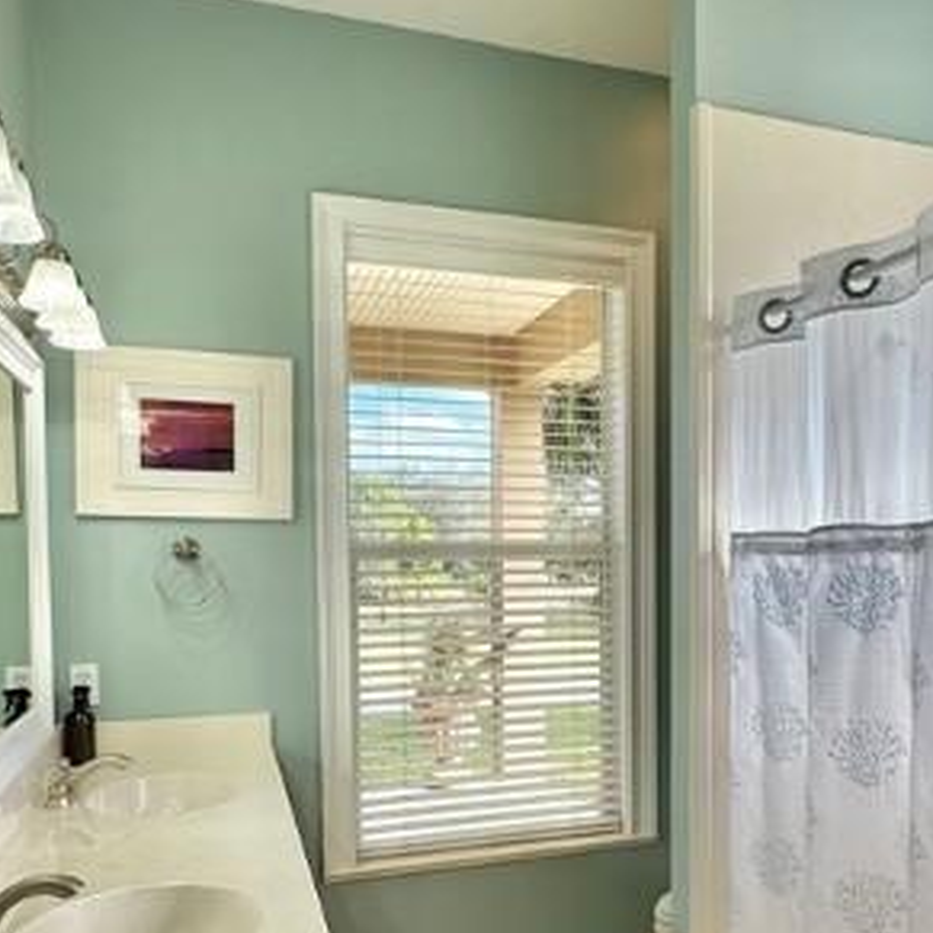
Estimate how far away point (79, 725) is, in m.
2.219
